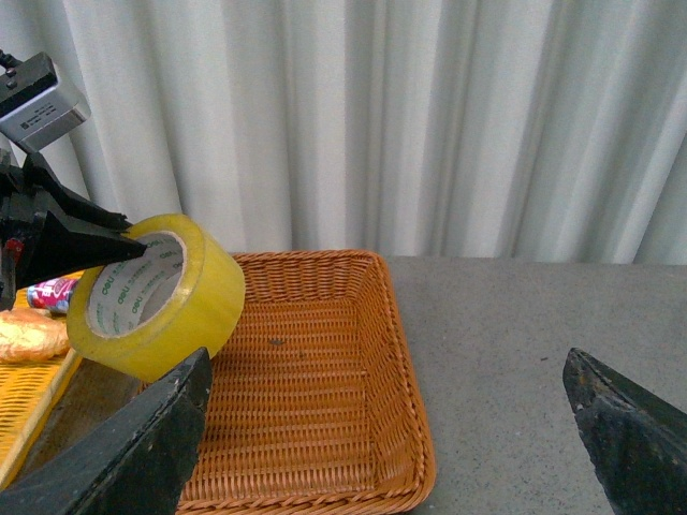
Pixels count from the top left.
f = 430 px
Is the point at <286, 427> at a shallower depth than the point at <417, 259>? (Y/N)
Y
distance from camera to the point at <63, 120> (millimetres)?
249
Is the point at <658, 117> further away from the camera than the point at <322, 409>? (Y/N)
Y
Report the point-to-point distance between the point at <322, 409> and the point at <286, 427>. [millimetres]
41
What's the depth of the point at <600, 199> in this frame (millimetres)?
676
